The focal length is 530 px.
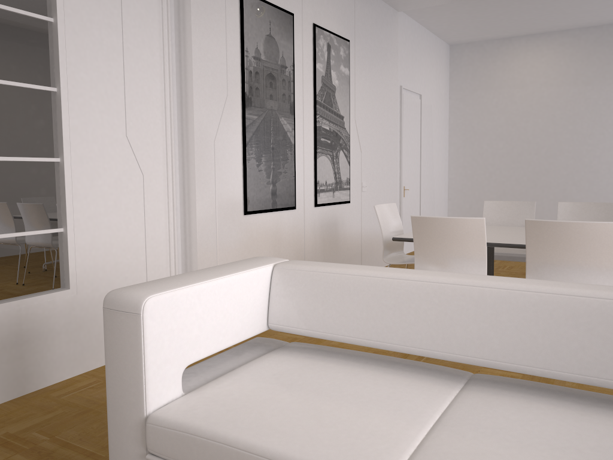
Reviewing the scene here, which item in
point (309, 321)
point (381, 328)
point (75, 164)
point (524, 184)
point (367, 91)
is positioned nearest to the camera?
point (381, 328)

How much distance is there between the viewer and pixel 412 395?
161 centimetres

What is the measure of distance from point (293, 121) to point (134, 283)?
83.5 inches

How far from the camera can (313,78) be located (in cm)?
517

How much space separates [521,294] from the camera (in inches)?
63.1

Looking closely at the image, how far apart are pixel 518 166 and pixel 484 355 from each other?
8228mm

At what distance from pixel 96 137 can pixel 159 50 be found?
2.74ft

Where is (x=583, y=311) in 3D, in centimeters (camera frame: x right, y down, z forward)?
(79, 26, 151)

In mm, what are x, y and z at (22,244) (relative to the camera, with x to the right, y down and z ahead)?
(-1574, 143, 2940)

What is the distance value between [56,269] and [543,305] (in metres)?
2.67

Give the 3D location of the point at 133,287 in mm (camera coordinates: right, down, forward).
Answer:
(-538, 213, 1653)

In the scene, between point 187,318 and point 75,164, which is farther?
point 75,164

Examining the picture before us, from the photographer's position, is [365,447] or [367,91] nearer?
[365,447]

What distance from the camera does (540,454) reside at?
1.26 metres

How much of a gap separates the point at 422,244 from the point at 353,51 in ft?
10.3

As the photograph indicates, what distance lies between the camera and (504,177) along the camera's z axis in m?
9.26

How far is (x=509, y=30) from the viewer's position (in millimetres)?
8634

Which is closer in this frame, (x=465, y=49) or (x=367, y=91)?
(x=367, y=91)

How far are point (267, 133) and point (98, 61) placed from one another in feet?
5.20

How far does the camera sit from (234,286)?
1.88 meters

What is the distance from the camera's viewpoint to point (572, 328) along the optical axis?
1.52 m

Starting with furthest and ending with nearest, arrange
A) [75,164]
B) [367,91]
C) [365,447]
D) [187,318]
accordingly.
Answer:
[367,91] → [75,164] → [187,318] → [365,447]

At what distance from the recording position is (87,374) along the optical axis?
3226 mm
